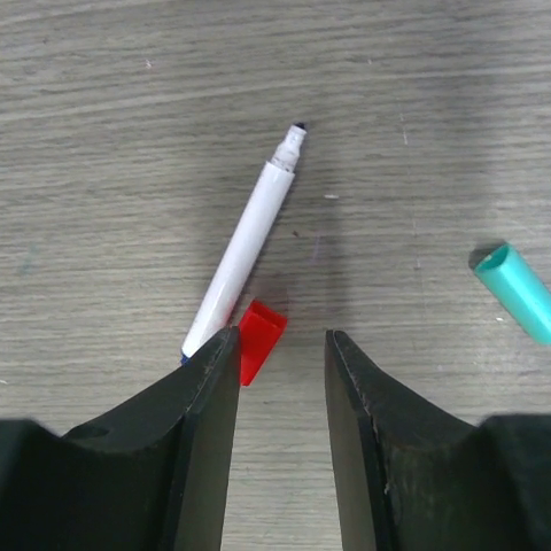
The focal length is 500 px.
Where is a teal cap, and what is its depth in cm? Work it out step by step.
Pixel: (504, 272)
Edge pixels: (509, 311), (542, 282)
Size in pixels = √((542 − 509)² + (311 − 282)²) = 44 px
True size ≈ 1.2 cm
Distance = focal length × true size ÷ size in pixels = 500 × 1.2 ÷ 44 = 13.6 cm
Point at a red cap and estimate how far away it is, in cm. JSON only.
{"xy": [264, 324], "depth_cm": 15.3}
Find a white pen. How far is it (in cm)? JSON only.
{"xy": [273, 183], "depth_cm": 14.3}
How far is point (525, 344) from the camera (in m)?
0.154
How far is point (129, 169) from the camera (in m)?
0.153
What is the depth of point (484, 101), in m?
0.137
